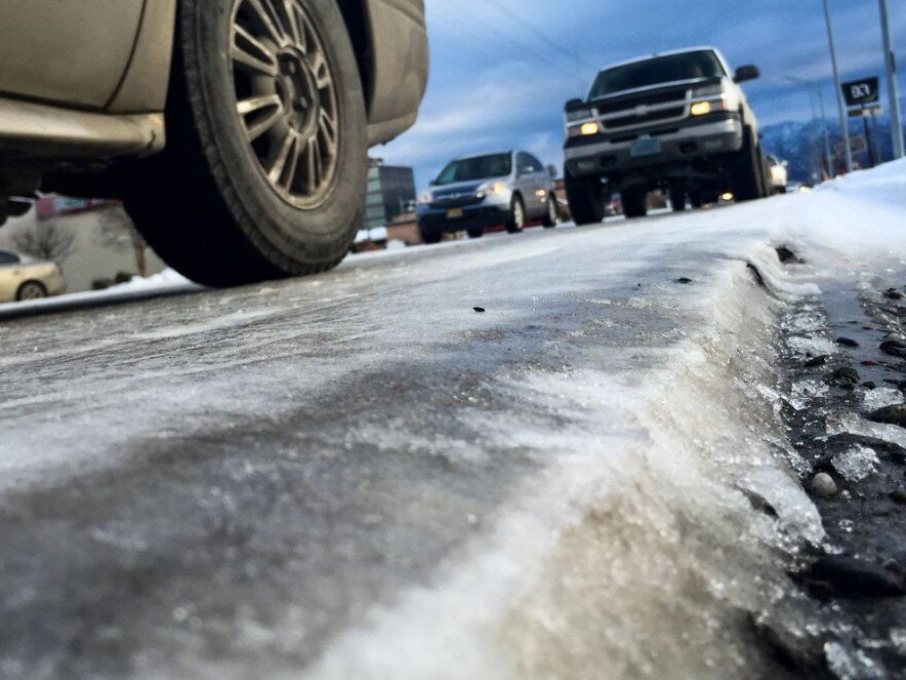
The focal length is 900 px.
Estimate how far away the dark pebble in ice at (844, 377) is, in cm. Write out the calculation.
Opposite edges: (824, 377), (860, 377)
Physical size: about 5.0 cm
Apparent size = 860 - 824 = 36 px
Depth = focal length * physical size / apparent size = 900 * 5.0 / 36 = 125.0 cm
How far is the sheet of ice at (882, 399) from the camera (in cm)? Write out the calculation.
Opposite edges: (859, 404), (902, 392)
Physical size: about 5.7 cm
Apparent size = sqrt((902 - 859)^2 + (404 - 392)^2) = 45 px
Depth = focal length * physical size / apparent size = 900 * 5.7 / 45 = 114.0 cm
